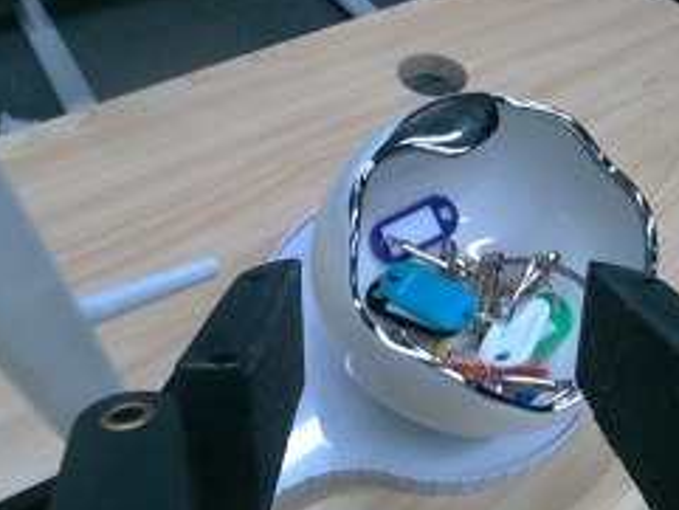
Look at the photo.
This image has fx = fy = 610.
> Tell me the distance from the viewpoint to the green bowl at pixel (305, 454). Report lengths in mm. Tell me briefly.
I don't see the green bowl anywhere in the frame.
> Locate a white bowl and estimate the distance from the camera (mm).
(604, 190), 249 millimeters
